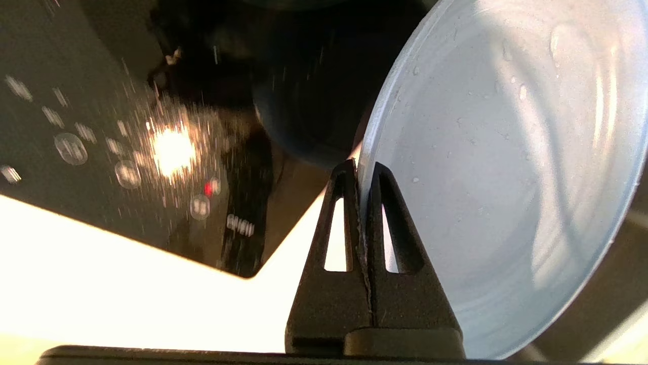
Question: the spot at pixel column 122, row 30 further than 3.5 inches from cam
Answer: Yes.

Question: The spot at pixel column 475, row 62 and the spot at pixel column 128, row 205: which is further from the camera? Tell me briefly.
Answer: That's the spot at pixel column 128, row 205.

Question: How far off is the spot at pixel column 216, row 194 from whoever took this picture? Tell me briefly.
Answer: The spot at pixel column 216, row 194 sits about 8.4 inches away.

